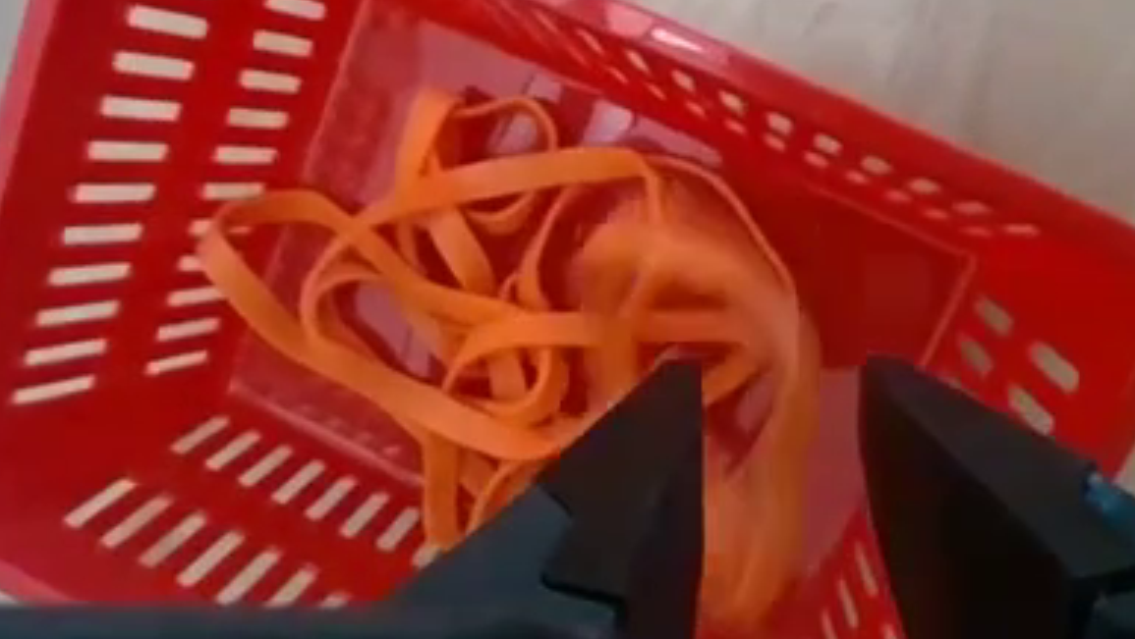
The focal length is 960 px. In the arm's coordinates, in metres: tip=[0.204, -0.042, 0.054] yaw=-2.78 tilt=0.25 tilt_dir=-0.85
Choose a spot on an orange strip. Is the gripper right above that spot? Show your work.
Orange strip: pixel (682, 281)
Going straight down, the gripper lands at: (774, 316)
Error right in the picture ≈ -0.016 m
Error up in the picture ≈ 0.007 m
Picture right, in the arm's axes = (cos(yaw), sin(yaw)) = (cos(-2.78), sin(-2.78)) = (-0.935, -0.354)
Picture up, in the arm's axes = (-sin(yaw), cos(yaw)) = (0.354, -0.935)
Move = error right · picture right + error up · picture up = -0.016 · (-0.935, -0.354) + 0.007 · (0.354, -0.935) = (0.017, -0.001) m
Target = tip + move = (0.204, -0.042) + (0.017, -0.001) = (0.221, -0.043) m
Distance to move = √(0.017² + (-0.001)²) = 0.017 m
Lined up (within 0.02 m)? 0.017 < 0.02, so yes
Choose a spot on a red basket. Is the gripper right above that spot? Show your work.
Red basket: pixel (137, 469)
Going straight down, the gripper lands at: (774, 316)
Error right in the picture ≈ -0.110 m
Error up in the picture ≈ -0.026 m
Picture right, in the arm's axes = (cos(yaw), sin(yaw)) = (cos(-2.78), sin(-2.78)) = (-0.935, -0.354)
Picture up, in the arm's axes = (-sin(yaw), cos(yaw)) = (0.354, -0.935)
Move = error right · picture right + error up · picture up = -0.110 · (-0.935, -0.354) + (-0.026) · (0.354, -0.935) = (0.094, 0.063) m
Target = tip + move = (0.204, -0.042) + (0.094, 0.063) = (0.298, 0.021) m
Distance to move = √(0.094² + 0.063²) = 0.113 m
Lined up (within 0.02 m)? 0.113 ≥ 0.02, so no
